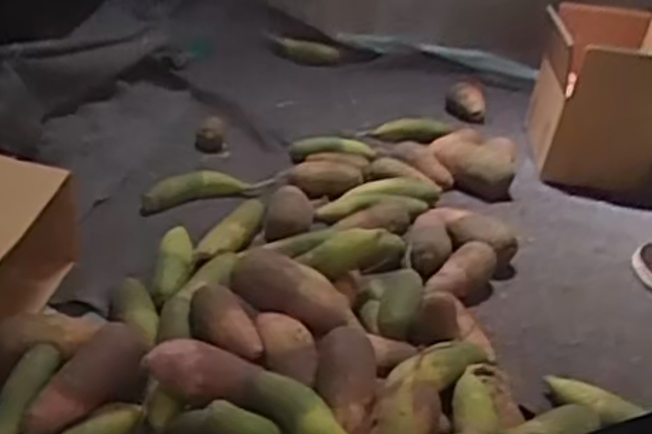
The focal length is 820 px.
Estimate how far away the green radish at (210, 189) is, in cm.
156.7
